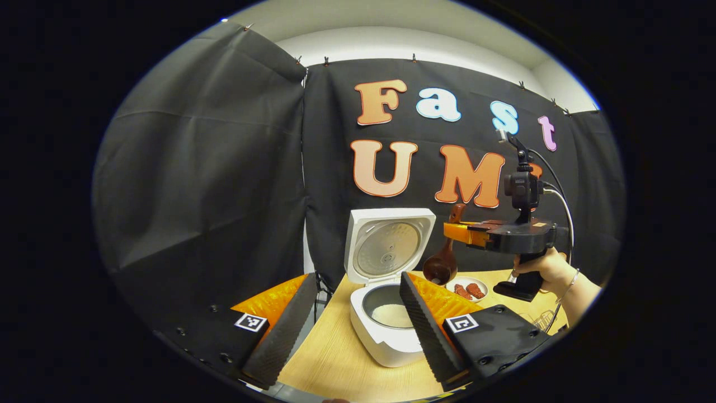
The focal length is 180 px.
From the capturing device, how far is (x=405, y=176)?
82.5 centimetres

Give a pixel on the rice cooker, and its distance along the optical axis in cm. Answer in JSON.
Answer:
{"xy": [386, 330], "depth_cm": 29.4}

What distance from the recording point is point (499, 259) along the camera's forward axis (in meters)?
0.774

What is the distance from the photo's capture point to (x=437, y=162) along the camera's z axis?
775mm

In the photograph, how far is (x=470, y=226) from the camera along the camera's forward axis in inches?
8.94

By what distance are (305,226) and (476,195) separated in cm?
95.4

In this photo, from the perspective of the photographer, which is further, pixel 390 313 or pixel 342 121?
pixel 342 121

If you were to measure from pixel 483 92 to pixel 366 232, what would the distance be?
1.082 m

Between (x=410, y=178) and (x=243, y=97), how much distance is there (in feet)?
2.769

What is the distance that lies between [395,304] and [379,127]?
857 mm

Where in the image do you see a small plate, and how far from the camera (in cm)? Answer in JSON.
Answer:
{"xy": [470, 290], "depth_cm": 57.2}

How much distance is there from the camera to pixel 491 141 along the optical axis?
69.1 cm

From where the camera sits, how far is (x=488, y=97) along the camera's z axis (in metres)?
0.640

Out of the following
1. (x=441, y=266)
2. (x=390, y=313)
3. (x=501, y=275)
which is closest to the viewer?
(x=441, y=266)

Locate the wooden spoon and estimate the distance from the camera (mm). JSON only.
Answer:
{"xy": [442, 263], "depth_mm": 316}

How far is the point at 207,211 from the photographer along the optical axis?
403 mm

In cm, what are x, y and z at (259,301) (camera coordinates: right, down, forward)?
(-6.6, 7.4, 8.8)

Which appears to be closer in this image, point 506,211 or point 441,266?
point 441,266

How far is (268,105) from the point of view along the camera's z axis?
0.603 meters

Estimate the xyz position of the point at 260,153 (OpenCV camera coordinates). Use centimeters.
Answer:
(-40.4, -23.0, 61.7)
